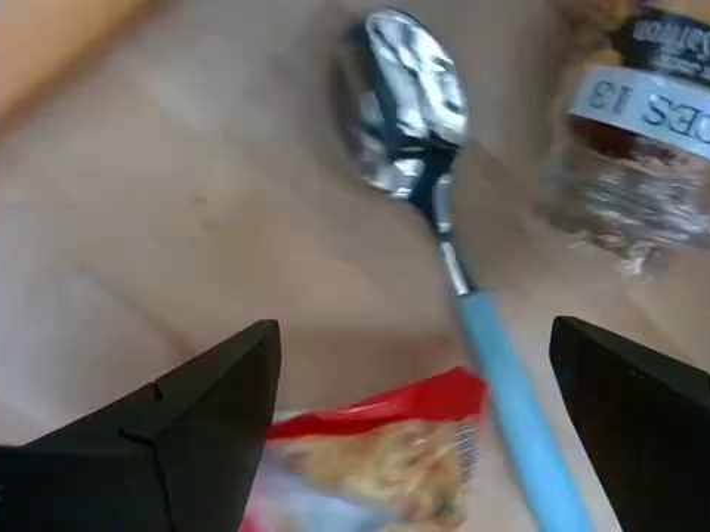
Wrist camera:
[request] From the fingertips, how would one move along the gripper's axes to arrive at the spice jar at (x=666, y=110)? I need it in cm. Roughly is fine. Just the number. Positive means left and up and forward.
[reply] [-4, 5, -1]
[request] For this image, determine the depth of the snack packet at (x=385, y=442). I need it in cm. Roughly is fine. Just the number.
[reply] 11
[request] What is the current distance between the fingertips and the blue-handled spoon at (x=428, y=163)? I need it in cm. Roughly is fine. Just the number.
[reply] 4
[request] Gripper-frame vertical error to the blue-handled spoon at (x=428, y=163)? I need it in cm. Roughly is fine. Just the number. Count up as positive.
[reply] 4
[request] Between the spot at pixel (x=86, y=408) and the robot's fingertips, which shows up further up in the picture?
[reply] the robot's fingertips
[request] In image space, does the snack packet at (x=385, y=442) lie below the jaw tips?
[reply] yes
